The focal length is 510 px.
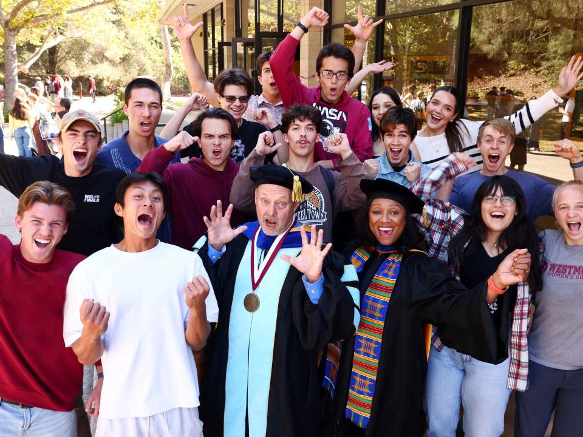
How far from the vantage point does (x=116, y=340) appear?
2367 mm

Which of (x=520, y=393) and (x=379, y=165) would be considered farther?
(x=379, y=165)

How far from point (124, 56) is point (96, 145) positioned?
4308 centimetres

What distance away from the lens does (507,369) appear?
2.71 metres

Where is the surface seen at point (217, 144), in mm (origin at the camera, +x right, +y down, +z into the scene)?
(-483, -479, 3300)

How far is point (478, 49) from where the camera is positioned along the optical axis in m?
5.25

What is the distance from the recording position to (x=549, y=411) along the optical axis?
280 cm

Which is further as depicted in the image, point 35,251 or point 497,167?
point 497,167

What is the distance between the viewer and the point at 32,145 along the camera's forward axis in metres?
11.1

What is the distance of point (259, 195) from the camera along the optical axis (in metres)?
2.76

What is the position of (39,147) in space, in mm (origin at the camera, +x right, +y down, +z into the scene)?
(-5611, -1587, 11256)

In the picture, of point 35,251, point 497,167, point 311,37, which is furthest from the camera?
point 311,37

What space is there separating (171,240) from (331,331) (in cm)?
137

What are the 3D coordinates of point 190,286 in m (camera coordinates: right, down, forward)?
(-0.46, 0.31, 2.32)

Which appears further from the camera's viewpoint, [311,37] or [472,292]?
[311,37]

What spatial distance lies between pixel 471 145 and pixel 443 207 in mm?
1071

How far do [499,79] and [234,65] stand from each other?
8395 millimetres

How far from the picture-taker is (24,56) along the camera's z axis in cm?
3809

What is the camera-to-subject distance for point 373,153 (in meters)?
4.14

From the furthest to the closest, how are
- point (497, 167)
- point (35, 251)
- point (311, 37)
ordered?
point (311, 37), point (497, 167), point (35, 251)

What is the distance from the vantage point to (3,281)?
238 centimetres

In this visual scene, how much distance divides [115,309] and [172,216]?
1047 millimetres

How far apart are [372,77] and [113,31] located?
23402 millimetres
